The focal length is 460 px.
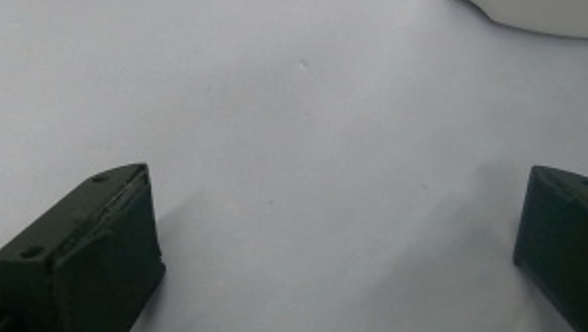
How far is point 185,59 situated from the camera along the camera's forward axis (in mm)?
129

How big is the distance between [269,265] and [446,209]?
1.70 inches

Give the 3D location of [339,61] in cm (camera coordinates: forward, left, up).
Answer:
(12.8, -1.3, 2.8)

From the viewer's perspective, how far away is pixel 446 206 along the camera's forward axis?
0.348 ft

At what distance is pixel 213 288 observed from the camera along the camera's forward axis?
9.8 centimetres

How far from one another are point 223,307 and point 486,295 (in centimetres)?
5.7

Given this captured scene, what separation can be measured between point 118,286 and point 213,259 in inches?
1.09

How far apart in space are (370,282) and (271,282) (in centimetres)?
2.2

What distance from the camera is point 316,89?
0.12 meters

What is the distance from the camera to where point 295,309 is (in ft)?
0.31

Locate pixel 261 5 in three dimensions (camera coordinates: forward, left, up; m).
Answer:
(0.138, 0.009, 0.047)

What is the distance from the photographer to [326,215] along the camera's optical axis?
10.6 cm

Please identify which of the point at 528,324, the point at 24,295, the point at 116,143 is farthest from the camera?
the point at 116,143

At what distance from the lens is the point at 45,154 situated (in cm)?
11.5

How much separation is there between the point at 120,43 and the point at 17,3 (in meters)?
0.04

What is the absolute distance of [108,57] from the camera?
129 mm

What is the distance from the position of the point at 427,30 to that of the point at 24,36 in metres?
0.12

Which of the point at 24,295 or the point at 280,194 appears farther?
the point at 280,194

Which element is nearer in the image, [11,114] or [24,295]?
[24,295]

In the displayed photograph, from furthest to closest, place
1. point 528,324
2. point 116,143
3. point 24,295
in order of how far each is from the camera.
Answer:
point 116,143, point 528,324, point 24,295

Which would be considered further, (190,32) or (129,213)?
(190,32)

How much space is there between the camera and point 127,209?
7.9 cm

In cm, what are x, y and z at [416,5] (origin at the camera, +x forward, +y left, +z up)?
(13.8, -3.7, 4.8)
